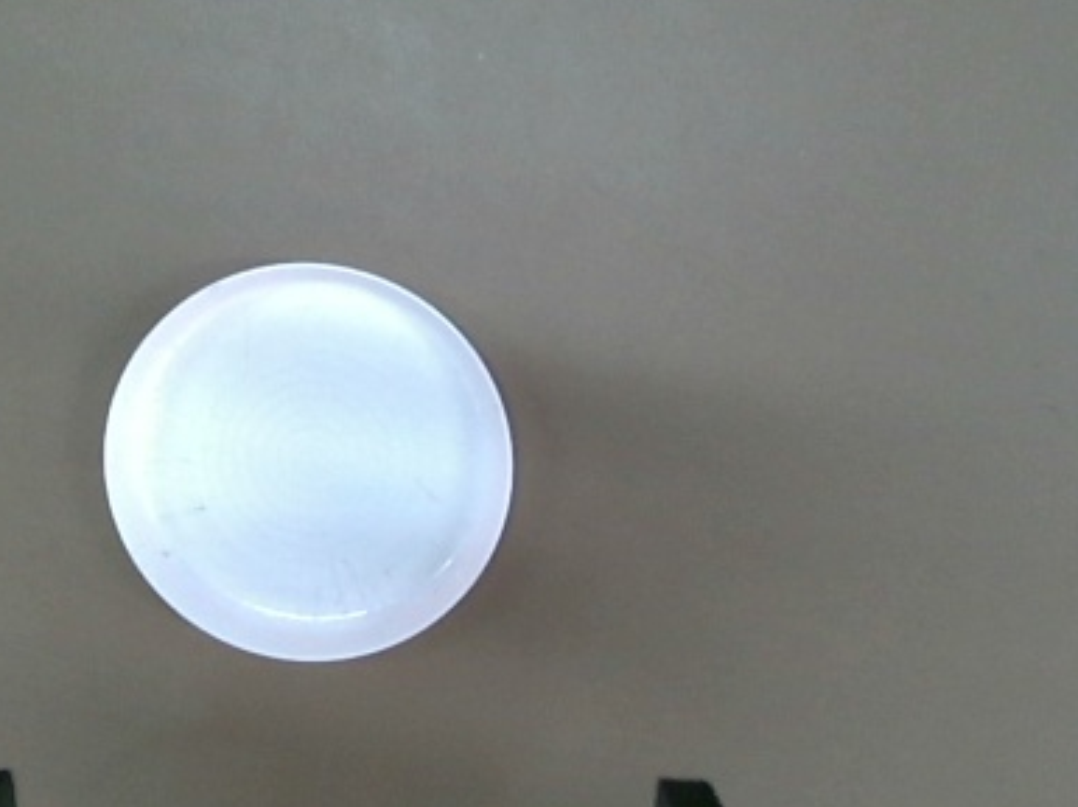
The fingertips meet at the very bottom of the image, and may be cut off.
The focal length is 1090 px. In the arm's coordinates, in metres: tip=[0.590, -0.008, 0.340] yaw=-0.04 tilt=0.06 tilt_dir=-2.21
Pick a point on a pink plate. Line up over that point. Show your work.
Pink plate: pixel (306, 460)
Where the gripper would land: (413, 417)
Gap right in the picture ≈ -0.050 m
Gap up in the picture ≈ -0.020 m
Picture right, in the arm's axes = (cos(yaw), sin(yaw)) = (cos(-0.04), sin(-0.04)) = (0.999, -0.040)
Picture up, in the arm's axes = (-sin(yaw), cos(yaw)) = (0.040, 0.999)
Move = gap right × picture right + gap up × picture up = -0.050 × (0.999, -0.040) + (-0.020) × (0.040, 0.999) = (-0.051, -0.018) m
New position = tip + move = (0.590, -0.008) + (-0.051, -0.018) = (0.539, -0.026) m
Distance to move = √((-0.051)² + (-0.018)²) = 0.054 m
Lined up already (within 0.02 m)? 0.054 ≥ 0.02, so no
